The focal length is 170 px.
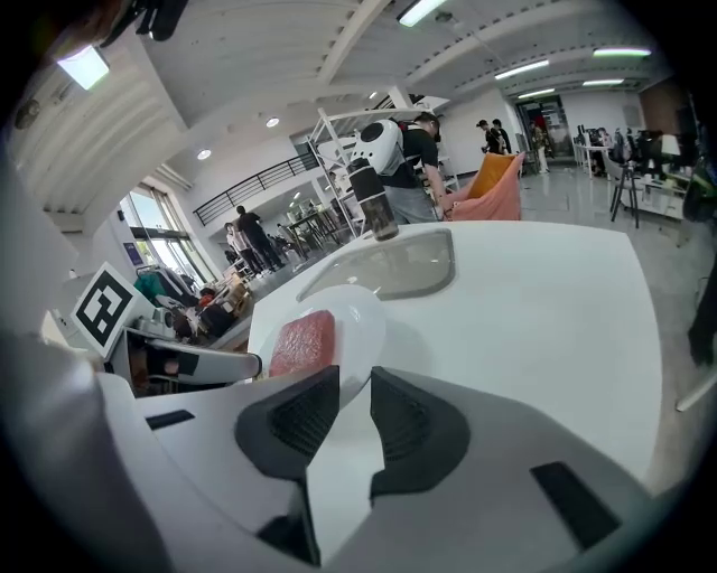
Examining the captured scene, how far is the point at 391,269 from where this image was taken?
0.343m

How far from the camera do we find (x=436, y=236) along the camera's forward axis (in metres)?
0.378

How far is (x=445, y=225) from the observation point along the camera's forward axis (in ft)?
1.367

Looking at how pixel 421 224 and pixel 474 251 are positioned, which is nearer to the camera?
pixel 474 251

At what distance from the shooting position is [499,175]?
93.3 cm

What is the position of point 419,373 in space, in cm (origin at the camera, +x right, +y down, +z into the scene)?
(5.8, 8.6, 14.8)

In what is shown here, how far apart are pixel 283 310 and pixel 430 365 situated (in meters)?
0.374

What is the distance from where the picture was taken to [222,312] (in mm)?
2000

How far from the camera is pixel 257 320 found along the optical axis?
444mm

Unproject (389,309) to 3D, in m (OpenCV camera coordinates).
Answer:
(0.045, 0.037, 0.246)

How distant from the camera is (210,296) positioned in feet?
7.214

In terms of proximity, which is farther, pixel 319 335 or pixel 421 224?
pixel 421 224

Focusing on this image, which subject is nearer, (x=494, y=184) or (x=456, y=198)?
(x=494, y=184)

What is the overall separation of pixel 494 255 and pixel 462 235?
0.117 meters

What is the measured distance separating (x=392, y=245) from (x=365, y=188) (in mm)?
183

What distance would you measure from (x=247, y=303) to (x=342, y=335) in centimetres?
310.7

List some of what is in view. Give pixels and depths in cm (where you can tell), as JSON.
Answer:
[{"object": "meat", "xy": [301, 341], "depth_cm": 13.8}, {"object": "plate", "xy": [362, 319]}]

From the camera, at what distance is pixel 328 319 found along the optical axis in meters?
0.143
